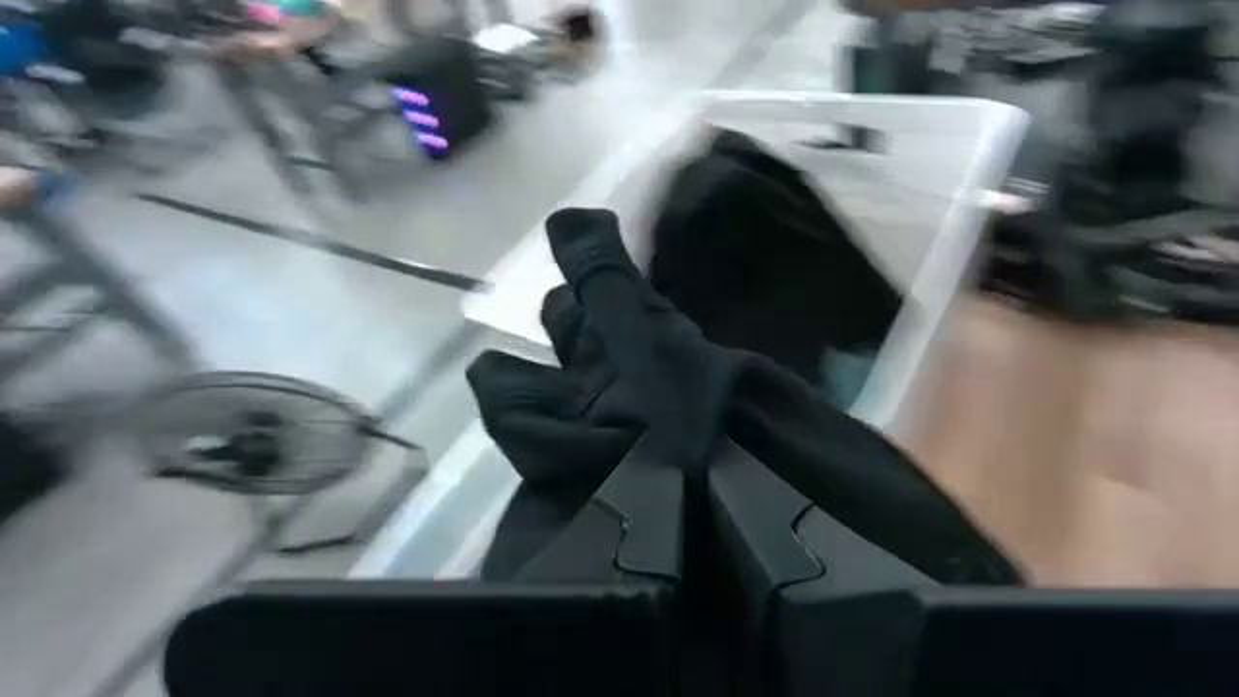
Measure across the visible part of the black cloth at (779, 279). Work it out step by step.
Real size ≈ 20.5 cm
Opposite edges: (672, 180), (856, 349)
Size in the image = √((856 - 672)² + (349 - 180)²) = 250 px
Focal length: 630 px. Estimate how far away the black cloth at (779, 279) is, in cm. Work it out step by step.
Depth = focal length · real size / size in the image = 630 · 20.5 / 250 = 51.7 cm
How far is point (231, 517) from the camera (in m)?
1.87
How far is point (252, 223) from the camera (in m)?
3.35
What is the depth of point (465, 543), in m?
0.49
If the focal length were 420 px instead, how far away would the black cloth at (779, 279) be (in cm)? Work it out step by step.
Depth = focal length · real size / size in the image = 420 · 20.5 / 250 = 34.4 cm
